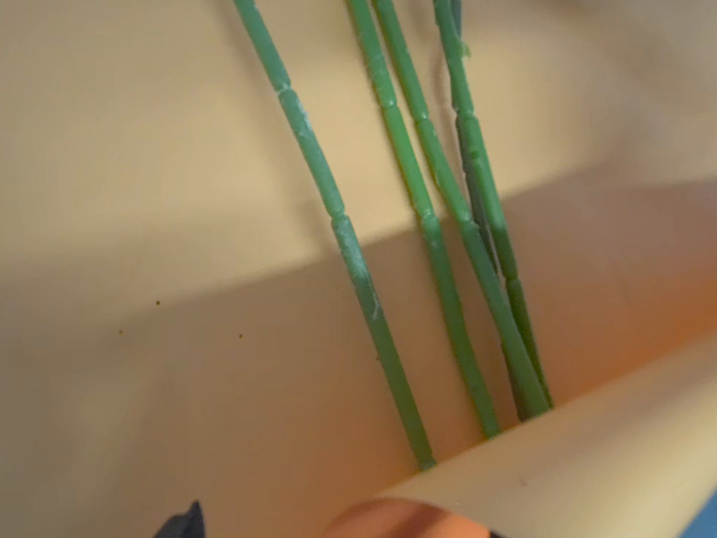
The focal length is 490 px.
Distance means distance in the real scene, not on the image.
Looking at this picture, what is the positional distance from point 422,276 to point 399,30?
3.04 inches

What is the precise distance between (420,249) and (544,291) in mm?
50

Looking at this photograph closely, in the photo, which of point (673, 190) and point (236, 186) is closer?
point (236, 186)

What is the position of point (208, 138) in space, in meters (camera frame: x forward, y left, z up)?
(0.141, 0.044, 0.036)

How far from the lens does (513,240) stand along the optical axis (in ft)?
0.574

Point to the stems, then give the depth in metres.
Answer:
(391,124), 0.159 metres

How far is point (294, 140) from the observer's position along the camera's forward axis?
0.150 m

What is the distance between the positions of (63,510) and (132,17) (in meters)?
0.126

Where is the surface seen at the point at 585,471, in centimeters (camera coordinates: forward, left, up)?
(8.4, -3.8, -3.1)

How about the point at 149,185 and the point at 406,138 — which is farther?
the point at 406,138

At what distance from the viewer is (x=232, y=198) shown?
0.465 feet

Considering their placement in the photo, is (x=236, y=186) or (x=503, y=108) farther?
(x=503, y=108)

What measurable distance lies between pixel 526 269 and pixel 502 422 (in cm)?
5.0

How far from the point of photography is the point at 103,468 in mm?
125

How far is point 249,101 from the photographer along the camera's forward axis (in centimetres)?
14.6

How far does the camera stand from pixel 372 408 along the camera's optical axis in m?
0.153

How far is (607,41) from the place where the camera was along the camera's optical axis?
19.8cm

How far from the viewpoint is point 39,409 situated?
0.121 m
